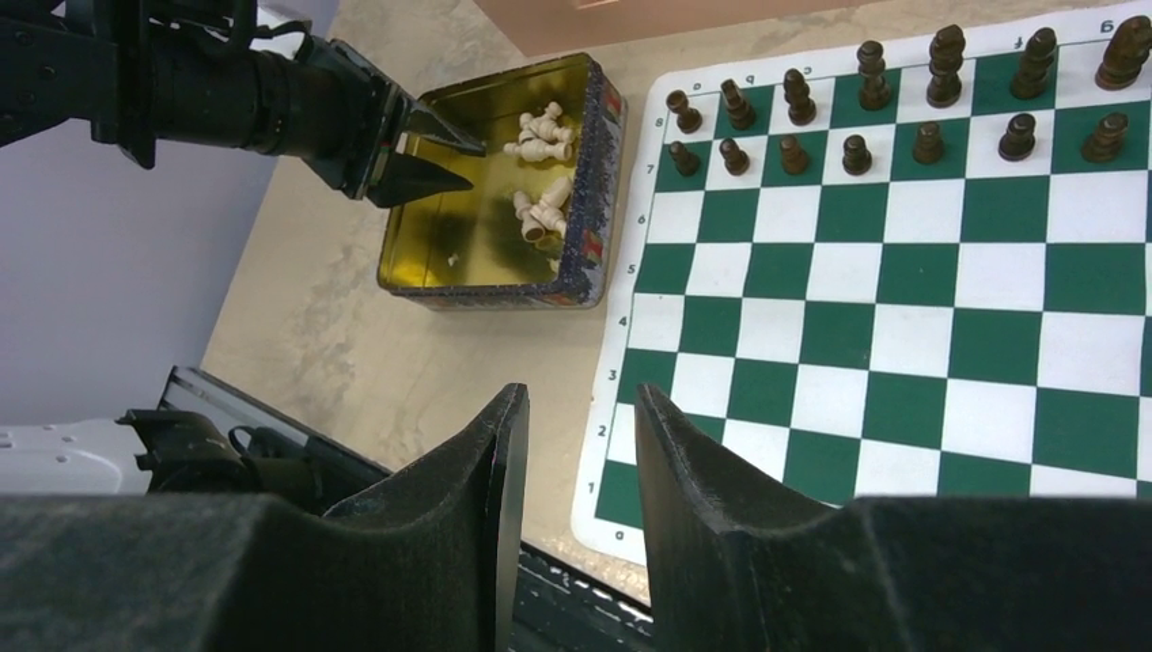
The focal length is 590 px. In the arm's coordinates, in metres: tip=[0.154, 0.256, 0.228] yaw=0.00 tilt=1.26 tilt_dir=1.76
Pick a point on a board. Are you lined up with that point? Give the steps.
Board: at (882, 322)
Spot straight below the gripper: (780, 467)
Offset right in the image ≈ 0.062 m
Offset up in the image ≈ 0.073 m
Image right, in the arm's axes = (cos(yaw), sin(yaw)) = (cos(0.00), sin(0.00)) = (1.000, 0.000)
Image up, in the arm's axes = (-sin(yaw), cos(yaw)) = (0.000, 1.000)
Move = offset right × image right + offset up × image up = 0.062 × (1.000, 0.000) + 0.073 × (0.000, 1.000) = (0.062, 0.073) m
New position = tip + move = (0.154, 0.256) + (0.062, 0.073) = (0.216, 0.329) m
Distance to move = √(0.062² + 0.073²) = 0.096 m
Lined up (within 0.02 m)? 0.096 ≥ 0.02, so no
